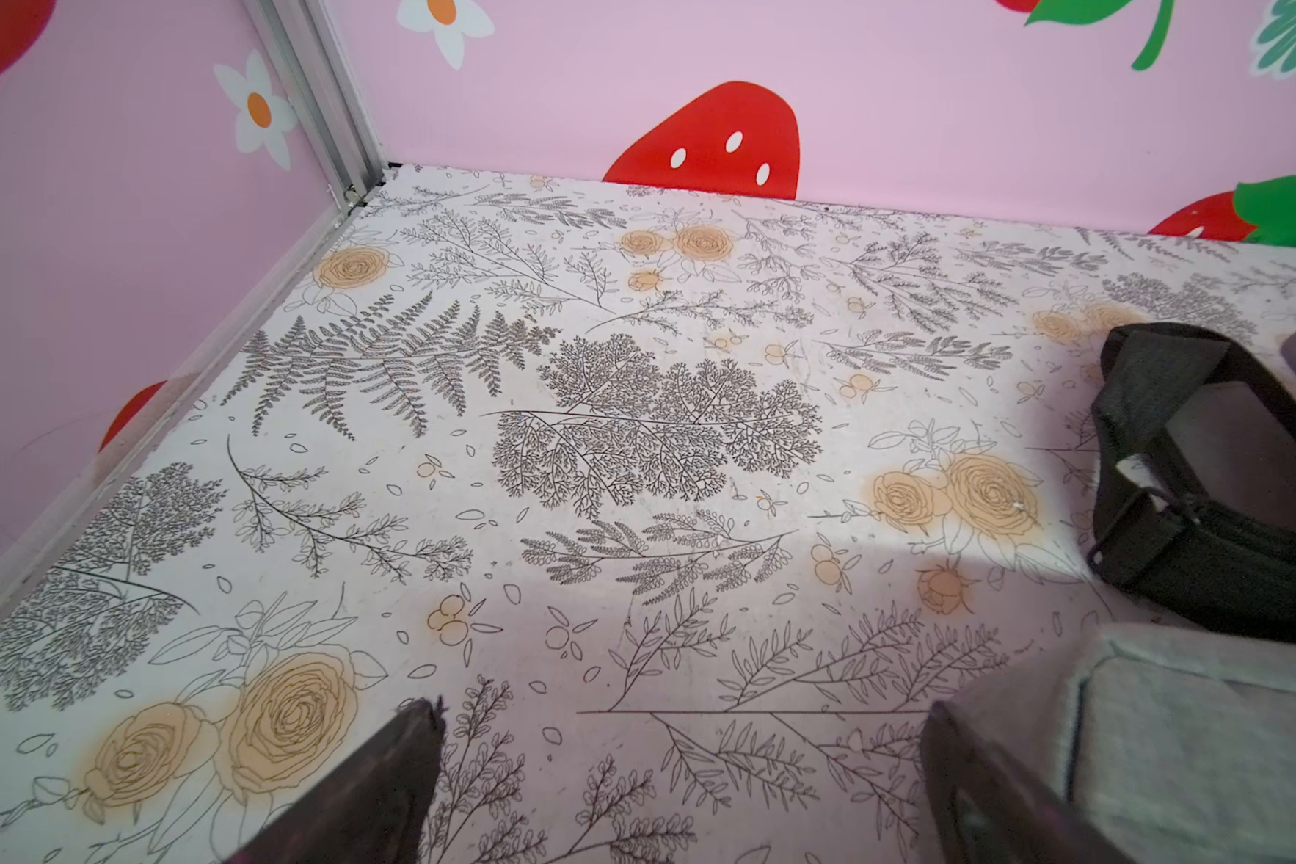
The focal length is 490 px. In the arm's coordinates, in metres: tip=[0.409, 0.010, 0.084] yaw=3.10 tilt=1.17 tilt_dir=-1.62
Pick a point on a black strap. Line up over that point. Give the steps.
Black strap: at (1259, 581)
Going straight down, the gripper lands at: (687, 769)
Offset right in the image ≈ 0.188 m
Offset up in the image ≈ 0.046 m
Image right, in the arm's axes = (cos(yaw), sin(yaw)) = (cos(3.10), sin(3.10)) = (-0.999, 0.042)
Image up, in the arm's axes = (-sin(yaw), cos(yaw)) = (-0.042, -0.999)
Move = offset right × image right + offset up × image up = 0.188 × (-0.999, 0.042) + 0.046 × (-0.042, -0.999) = (-0.190, -0.038) m
Target = tip + move = (0.409, 0.010) + (-0.190, -0.038) = (0.219, -0.028) m
Distance to move = √((-0.190)² + (-0.038)²) = 0.194 m
Already lined up (within 0.02 m)? 0.194 ≥ 0.02, so no
